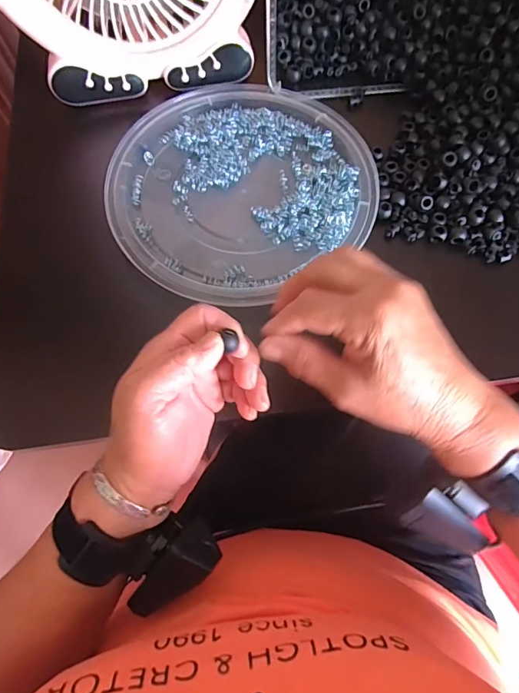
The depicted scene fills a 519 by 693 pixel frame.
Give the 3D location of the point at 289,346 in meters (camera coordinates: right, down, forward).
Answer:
(0.018, -0.001, 0.261)

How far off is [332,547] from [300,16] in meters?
0.505

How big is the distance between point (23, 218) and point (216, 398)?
25.2 centimetres

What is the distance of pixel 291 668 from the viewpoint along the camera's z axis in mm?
208

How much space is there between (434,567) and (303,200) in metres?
0.350

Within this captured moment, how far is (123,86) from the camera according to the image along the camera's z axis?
426mm

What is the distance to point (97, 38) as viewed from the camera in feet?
1.298

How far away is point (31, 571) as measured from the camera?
10.71 inches

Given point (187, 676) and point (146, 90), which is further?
point (146, 90)

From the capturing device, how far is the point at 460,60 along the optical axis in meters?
0.421

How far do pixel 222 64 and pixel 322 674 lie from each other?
0.488 m

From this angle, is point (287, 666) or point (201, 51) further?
point (201, 51)

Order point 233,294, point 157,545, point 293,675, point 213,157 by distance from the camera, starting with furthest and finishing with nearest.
point 213,157, point 233,294, point 157,545, point 293,675

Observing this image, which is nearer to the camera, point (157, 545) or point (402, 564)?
point (157, 545)

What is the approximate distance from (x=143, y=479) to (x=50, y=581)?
0.275ft

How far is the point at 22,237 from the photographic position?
1.293 feet

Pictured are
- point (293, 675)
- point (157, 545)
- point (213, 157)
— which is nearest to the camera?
point (293, 675)

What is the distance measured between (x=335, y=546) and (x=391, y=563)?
0.157 feet

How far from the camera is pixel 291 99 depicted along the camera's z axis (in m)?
0.433

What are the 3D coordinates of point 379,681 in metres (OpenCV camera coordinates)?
(0.054, 0.150, 0.200)

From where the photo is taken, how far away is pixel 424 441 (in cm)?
24.9

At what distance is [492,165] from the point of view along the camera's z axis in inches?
15.44

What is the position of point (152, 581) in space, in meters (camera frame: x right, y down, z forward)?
(-0.069, 0.151, 0.290)
